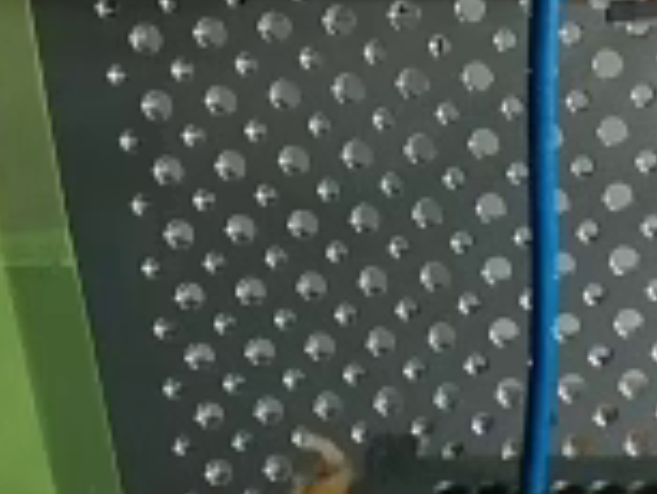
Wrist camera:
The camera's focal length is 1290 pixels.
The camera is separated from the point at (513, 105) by 15.5 inches.
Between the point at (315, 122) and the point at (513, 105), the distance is 2.4 inches.
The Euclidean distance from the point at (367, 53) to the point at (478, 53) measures 1.3 inches.
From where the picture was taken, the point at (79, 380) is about 17.4 inches away.
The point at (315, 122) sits 16.1 inches from the camera.
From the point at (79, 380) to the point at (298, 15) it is 5.5 inches.
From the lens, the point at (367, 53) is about 15.8 inches away.
